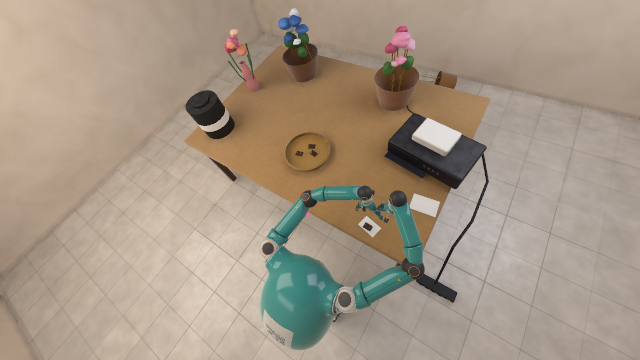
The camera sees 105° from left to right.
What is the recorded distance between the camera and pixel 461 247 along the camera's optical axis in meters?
2.10

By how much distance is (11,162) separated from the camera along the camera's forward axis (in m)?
2.42

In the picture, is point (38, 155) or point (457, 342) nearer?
point (457, 342)

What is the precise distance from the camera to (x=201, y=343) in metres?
2.06

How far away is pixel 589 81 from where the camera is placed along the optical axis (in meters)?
2.37

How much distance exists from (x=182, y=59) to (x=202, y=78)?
15.19 inches

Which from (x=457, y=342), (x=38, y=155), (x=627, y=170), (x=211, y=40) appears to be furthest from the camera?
(x=211, y=40)

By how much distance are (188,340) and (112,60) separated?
3.04 metres

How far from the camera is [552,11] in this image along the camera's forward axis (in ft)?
6.97

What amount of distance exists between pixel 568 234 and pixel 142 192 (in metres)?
4.31

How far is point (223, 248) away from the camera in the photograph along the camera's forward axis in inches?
96.29

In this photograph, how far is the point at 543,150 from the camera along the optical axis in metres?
2.40

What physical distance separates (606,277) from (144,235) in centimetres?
414.2

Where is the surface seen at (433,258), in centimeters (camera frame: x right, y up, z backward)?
(96.8, -67.0, -209.2)

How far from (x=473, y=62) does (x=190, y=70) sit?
12.125 feet

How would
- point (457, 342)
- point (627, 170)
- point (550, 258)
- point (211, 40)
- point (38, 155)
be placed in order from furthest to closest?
point (211, 40) > point (38, 155) > point (627, 170) > point (550, 258) > point (457, 342)

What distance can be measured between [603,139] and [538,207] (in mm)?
1044

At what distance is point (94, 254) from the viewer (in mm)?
2654

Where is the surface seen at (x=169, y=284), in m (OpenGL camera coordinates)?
(-1.446, -1.004, -2.356)

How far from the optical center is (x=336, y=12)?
10.625ft

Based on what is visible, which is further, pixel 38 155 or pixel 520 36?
pixel 38 155

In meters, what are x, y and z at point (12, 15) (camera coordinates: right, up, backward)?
(-2.612, 1.397, -2.082)

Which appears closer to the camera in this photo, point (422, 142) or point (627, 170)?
point (422, 142)
